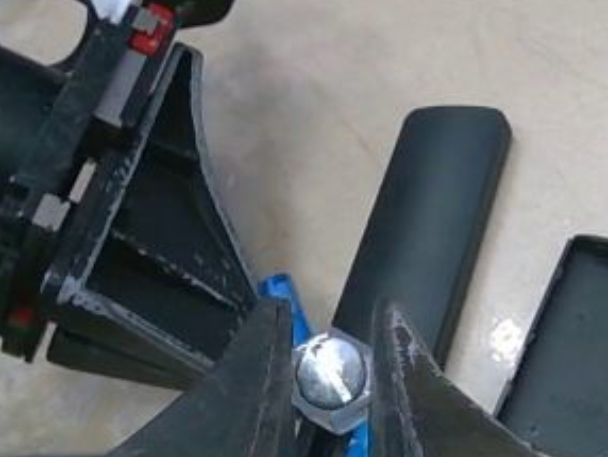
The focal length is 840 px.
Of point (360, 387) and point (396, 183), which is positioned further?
point (396, 183)

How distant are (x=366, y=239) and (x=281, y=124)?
8.6 cm

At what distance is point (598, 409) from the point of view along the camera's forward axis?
21.6 cm

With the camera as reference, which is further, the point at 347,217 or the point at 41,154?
the point at 347,217

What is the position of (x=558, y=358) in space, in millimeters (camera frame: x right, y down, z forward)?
(70, 36, 228)

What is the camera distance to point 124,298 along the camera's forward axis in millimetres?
239

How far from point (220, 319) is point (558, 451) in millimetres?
103

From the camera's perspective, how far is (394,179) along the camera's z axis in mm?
280

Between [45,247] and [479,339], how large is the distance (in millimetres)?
125

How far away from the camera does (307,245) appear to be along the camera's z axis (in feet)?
0.979

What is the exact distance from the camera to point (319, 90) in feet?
1.114

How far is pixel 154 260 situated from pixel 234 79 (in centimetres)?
14.9

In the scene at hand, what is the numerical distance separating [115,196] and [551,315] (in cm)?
12.7

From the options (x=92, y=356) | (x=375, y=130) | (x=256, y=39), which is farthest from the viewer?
(x=256, y=39)

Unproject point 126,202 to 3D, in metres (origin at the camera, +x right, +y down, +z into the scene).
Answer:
(-0.052, -0.007, 0.247)

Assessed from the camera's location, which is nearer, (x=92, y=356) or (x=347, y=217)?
(x=92, y=356)

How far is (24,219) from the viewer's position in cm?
21.0

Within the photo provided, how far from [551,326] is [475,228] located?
39mm

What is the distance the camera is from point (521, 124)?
28.3 centimetres

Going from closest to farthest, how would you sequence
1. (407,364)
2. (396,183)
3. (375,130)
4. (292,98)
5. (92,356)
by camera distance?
(407,364)
(92,356)
(396,183)
(375,130)
(292,98)

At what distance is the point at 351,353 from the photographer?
126mm

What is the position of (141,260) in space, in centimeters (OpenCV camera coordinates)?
(-4.6, 0.9, 24.2)

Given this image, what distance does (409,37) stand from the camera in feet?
1.090
